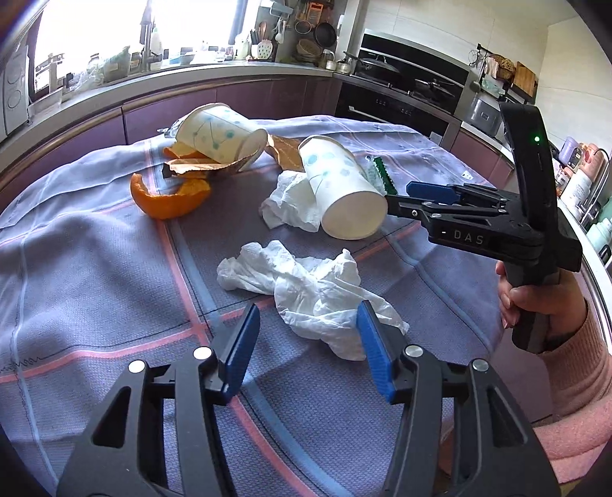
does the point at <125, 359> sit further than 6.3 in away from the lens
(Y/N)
N.
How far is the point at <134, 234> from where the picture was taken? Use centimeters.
15.1 cm.
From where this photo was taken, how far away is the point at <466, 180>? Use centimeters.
39.7 cm.
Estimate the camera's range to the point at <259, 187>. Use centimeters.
23.0 cm.
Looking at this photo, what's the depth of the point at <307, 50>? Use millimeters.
1465 mm.
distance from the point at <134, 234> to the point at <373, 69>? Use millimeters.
1731 mm.
